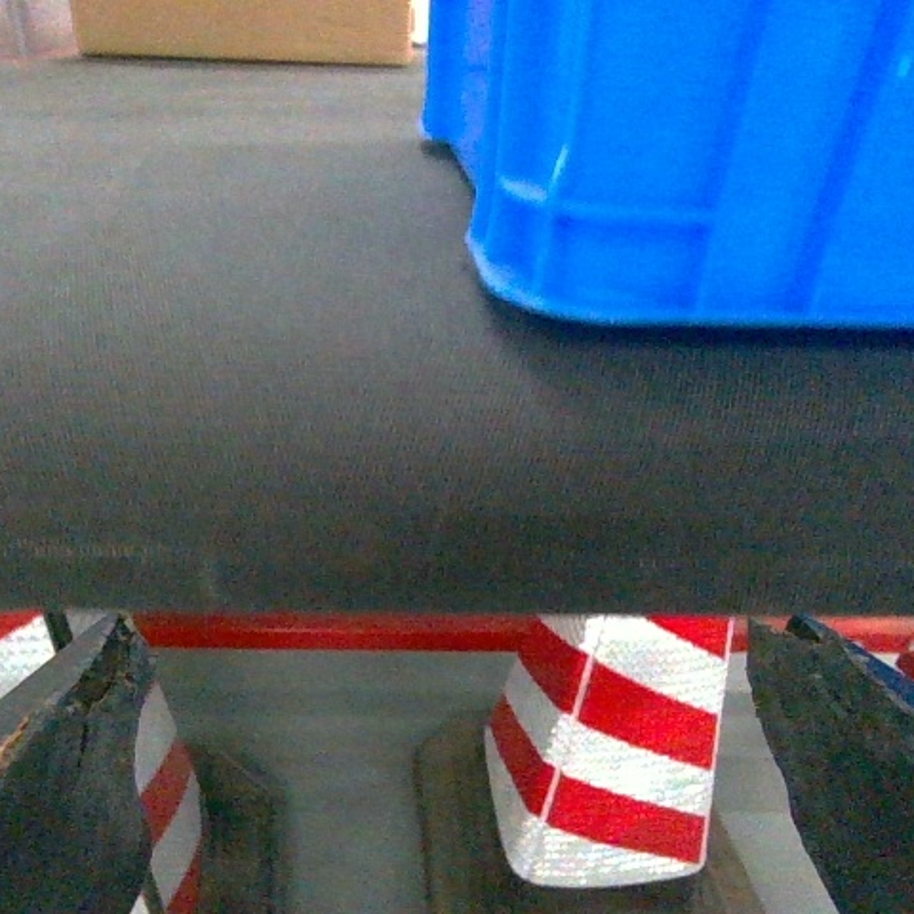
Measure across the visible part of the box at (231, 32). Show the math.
Actual span ≈ 44.2 cm
Edge pixels: (75, 32), (410, 32)
Span in the image = 410 - 75 = 335 px
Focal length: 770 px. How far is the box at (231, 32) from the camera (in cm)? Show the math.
Depth = focal length · actual span / span in the image = 770 · 44.2 / 335 = 101.6 cm
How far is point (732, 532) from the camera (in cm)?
18.1
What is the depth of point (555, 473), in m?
0.179
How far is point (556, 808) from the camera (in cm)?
70.7
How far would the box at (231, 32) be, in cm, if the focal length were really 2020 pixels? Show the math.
Depth = focal length · actual span / span in the image = 2020 · 44.2 / 335 = 266.5 cm
